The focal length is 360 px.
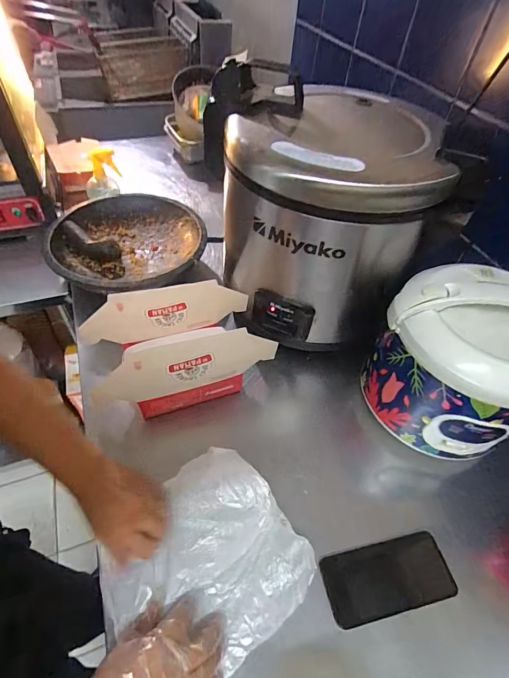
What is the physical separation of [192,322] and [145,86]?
135.4cm

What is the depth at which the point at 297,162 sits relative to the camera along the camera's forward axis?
1.559ft

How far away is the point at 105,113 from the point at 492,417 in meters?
1.695

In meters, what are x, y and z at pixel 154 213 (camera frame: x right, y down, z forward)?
(-0.249, -0.312, 0.900)

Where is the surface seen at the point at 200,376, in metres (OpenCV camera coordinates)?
(-0.085, 0.059, 0.560)

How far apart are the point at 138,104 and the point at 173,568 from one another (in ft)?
5.318

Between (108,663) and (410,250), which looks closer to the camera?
(108,663)

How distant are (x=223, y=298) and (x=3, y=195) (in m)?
0.588

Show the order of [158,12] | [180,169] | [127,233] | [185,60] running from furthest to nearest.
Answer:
1. [158,12]
2. [185,60]
3. [180,169]
4. [127,233]

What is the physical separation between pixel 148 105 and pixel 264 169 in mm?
1236

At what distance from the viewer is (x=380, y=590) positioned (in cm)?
46.5

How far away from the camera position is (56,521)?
46.28 inches

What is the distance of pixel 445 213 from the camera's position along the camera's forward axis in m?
0.520

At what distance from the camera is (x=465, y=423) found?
48.3 centimetres

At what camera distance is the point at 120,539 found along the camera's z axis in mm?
419

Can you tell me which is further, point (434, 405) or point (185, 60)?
point (185, 60)

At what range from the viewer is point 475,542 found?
0.653 meters

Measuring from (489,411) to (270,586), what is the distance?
35.9cm

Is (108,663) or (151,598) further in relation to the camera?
(151,598)

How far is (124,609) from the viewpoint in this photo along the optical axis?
1.415 feet

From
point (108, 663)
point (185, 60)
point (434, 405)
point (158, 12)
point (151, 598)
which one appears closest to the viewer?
point (108, 663)

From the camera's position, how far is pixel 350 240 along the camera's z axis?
1.889ft

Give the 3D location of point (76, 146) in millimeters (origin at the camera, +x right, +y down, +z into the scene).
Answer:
(-543, -586, 1108)
